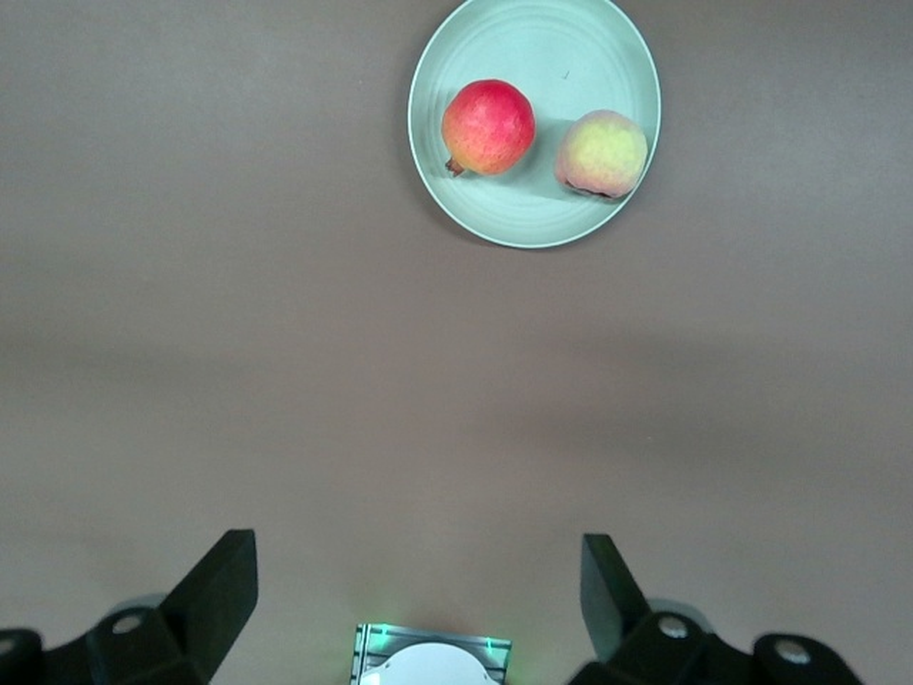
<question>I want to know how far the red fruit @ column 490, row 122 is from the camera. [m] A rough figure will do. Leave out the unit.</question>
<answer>0.45</answer>
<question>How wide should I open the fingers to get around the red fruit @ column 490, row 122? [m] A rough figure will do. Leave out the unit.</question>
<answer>0.08</answer>
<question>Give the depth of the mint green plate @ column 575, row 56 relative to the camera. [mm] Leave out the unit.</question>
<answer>492</answer>
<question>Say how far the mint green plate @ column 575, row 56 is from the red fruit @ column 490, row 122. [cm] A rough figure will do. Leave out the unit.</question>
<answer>12</answer>
